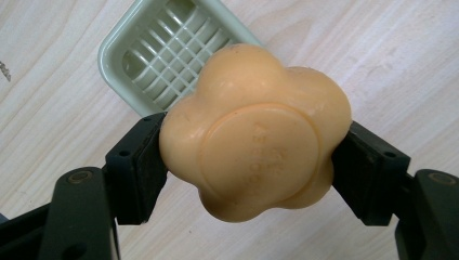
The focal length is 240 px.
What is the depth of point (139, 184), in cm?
7.1
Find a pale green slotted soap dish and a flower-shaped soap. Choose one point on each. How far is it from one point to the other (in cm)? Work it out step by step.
Pale green slotted soap dish: at (169, 33), depth ≈ 16.4 cm
Flower-shaped soap: at (252, 133), depth ≈ 7.2 cm
Offset across the image ≈ 8.5 cm
Depth offset = 16.4 - 7.2 = 9.2 cm
Total distance = √(offset across the image² + depth offset²) = √(8.5² + 9.2²) = 12.5 cm
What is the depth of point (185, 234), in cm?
20.8
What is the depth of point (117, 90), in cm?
15.0
